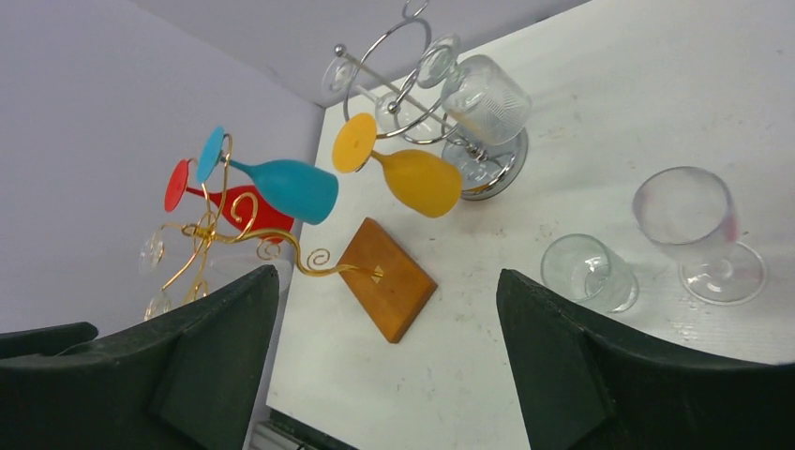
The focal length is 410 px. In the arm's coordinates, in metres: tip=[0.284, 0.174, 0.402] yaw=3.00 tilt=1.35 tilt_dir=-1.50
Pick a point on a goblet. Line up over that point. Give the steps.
Goblet: pixel (682, 205)
Where the gripper would land: (652, 349)
Offset right in the picture ≈ 0.077 m
Offset up in the picture ≈ 0.070 m
Picture right, in the arm's axes = (cos(yaw), sin(yaw)) = (cos(3.00), sin(3.00)) = (-0.990, 0.141)
Picture up, in the arm's axes = (-sin(yaw), cos(yaw)) = (-0.141, -0.990)
Move = offset right × picture right + offset up × picture up = 0.077 × (-0.990, 0.141) + 0.070 × (-0.141, -0.990) = (-0.086, -0.058) m
Goal = tip + move = (0.284, 0.174) + (-0.086, -0.058) = (0.198, 0.116) m
Distance to move = √((-0.086)² + (-0.058)²) = 0.104 m
Already lined up (within 0.02 m)? 0.104 ≥ 0.02, so no
